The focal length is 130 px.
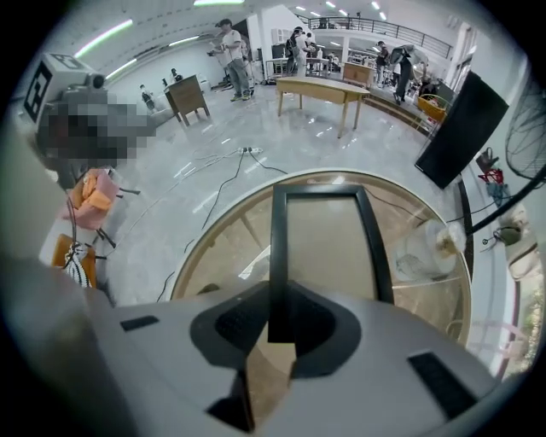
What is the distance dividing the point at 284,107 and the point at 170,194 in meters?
1.832

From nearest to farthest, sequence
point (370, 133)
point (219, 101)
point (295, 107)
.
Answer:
point (370, 133)
point (295, 107)
point (219, 101)

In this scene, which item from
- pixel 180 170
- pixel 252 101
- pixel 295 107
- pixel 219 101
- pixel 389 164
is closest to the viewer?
pixel 389 164

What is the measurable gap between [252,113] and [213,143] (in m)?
0.812

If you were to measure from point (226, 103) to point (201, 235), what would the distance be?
3098 millimetres

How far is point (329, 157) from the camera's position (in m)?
0.923

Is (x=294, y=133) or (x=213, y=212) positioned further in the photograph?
(x=294, y=133)

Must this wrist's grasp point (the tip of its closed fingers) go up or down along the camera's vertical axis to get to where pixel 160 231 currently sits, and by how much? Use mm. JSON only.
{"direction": "down", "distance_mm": 56}

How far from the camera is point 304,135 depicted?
1.106 meters

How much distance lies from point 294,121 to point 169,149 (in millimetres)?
1651

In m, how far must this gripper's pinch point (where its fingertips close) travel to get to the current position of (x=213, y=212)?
0.760

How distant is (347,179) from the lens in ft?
0.751

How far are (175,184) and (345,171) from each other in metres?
1.249

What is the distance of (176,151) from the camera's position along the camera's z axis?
1224 millimetres

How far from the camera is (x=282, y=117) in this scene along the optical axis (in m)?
1.359

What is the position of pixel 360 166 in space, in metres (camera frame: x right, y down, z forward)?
(0.644, -0.385, 0.862)

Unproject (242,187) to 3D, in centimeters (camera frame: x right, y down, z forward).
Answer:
(-23.4, -19.4, 83.0)

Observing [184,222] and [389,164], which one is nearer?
[184,222]

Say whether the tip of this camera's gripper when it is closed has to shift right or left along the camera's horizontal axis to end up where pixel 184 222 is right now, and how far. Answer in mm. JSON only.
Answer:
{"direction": "left", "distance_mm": 606}

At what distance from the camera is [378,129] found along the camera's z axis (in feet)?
3.939

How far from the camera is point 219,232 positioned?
204mm

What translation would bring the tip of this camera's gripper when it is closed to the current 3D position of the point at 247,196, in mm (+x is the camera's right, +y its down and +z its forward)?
(-44, -87, 108)

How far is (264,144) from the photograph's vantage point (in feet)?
3.484

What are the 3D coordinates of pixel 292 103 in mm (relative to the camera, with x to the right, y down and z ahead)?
(229, -1779, 1635)

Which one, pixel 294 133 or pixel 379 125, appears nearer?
pixel 294 133

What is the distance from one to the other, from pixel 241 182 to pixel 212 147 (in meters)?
0.692

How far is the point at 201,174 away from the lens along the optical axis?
3.092 feet
